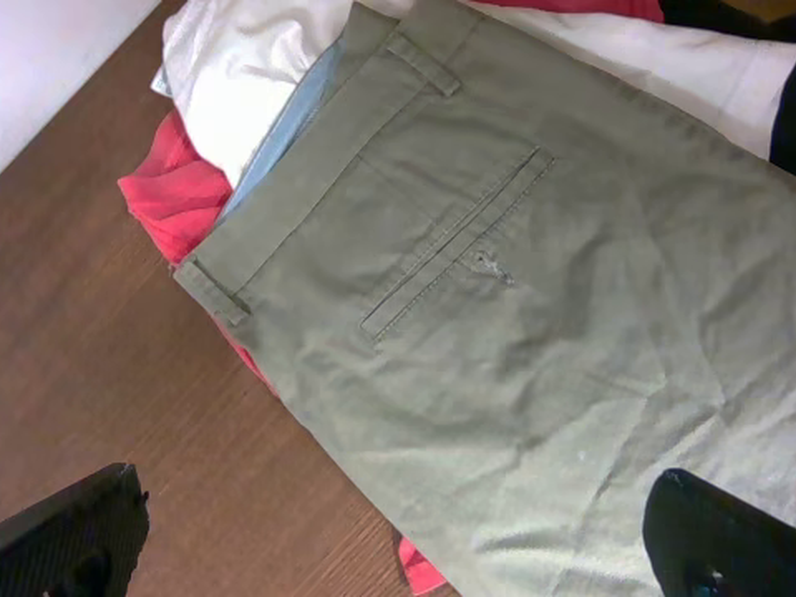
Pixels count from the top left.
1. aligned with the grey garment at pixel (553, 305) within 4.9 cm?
Nope
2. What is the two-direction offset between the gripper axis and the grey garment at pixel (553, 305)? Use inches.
Right by 3.0 in; down by 1.7 in
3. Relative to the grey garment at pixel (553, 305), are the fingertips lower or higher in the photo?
Lower
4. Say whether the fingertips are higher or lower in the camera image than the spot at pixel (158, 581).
Higher
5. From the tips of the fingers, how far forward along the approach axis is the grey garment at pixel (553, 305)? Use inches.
6.7 in
